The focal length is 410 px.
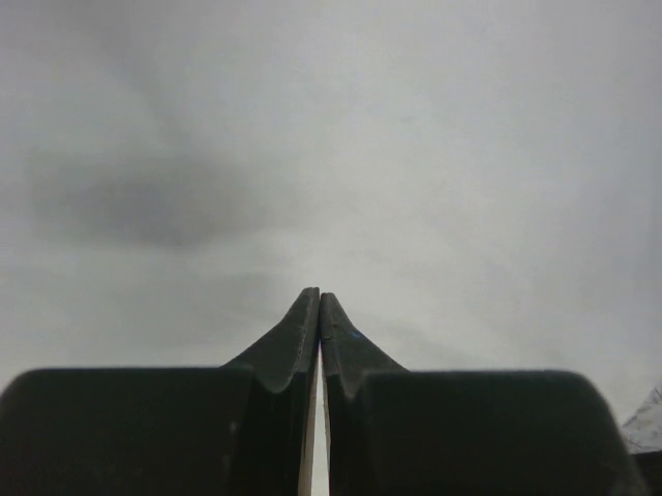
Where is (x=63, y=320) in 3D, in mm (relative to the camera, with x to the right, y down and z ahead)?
(-119, 32, 184)

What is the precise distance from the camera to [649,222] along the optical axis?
0.22 m

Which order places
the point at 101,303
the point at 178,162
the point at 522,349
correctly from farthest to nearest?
the point at 522,349
the point at 101,303
the point at 178,162

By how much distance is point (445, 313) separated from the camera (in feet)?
0.74

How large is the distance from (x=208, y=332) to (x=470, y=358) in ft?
0.52

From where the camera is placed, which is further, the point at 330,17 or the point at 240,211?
the point at 240,211

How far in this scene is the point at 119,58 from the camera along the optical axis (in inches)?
5.36

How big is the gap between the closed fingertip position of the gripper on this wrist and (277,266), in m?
0.05

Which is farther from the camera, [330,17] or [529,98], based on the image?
[529,98]

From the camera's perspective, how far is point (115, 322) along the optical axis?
0.19 m

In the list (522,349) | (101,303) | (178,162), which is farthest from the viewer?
(522,349)

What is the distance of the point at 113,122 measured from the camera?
0.15 m

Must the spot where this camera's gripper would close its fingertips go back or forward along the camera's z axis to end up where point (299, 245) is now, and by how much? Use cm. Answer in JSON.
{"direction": "forward", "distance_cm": 3.7}

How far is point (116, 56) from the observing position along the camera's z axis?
136mm

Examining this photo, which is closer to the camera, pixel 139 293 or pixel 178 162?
pixel 178 162

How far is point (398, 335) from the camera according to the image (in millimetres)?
229

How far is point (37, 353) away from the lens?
0.19m

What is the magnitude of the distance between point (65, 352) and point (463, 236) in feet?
0.66

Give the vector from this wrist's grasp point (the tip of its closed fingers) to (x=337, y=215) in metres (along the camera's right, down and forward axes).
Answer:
(0.008, -0.034, 0.033)

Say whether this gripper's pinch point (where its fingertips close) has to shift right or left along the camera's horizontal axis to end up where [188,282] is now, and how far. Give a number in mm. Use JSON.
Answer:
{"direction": "left", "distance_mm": 60}

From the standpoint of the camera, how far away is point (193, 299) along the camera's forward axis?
7.51 inches

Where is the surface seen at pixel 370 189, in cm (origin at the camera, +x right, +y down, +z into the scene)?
(2.1, -2.7, 17.9)

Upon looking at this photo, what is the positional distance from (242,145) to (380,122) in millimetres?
56

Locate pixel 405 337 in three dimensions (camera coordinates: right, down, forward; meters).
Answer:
(0.047, 0.049, 0.231)

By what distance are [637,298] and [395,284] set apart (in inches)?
6.49

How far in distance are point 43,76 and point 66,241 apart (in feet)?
0.21

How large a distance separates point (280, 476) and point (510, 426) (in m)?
0.04
